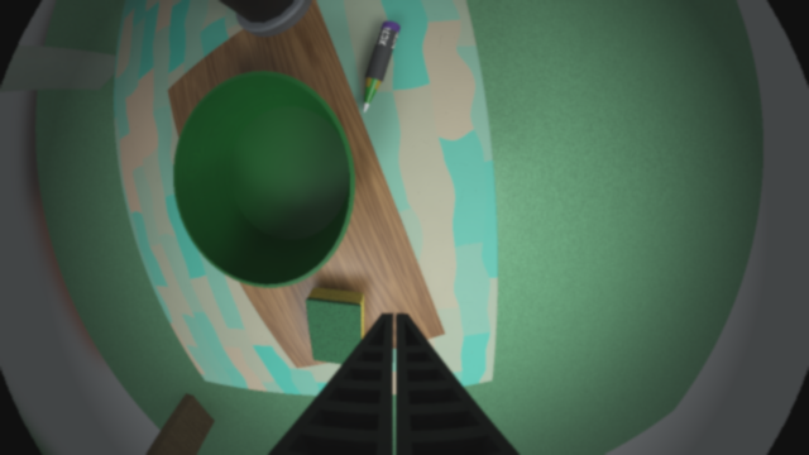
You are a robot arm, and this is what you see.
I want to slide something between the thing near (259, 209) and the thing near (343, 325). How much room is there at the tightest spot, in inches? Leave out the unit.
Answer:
2.0
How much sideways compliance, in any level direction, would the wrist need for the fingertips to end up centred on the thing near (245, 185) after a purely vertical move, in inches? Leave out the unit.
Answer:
5.0
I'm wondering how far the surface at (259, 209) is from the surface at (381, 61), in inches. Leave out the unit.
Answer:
7.9
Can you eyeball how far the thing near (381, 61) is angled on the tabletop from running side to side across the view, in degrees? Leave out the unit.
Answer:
74
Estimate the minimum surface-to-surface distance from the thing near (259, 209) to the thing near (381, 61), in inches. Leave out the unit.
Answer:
1.1
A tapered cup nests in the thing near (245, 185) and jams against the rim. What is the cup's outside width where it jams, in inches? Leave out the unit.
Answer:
6.9
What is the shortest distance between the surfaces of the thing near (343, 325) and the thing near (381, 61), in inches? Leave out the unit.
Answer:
7.7
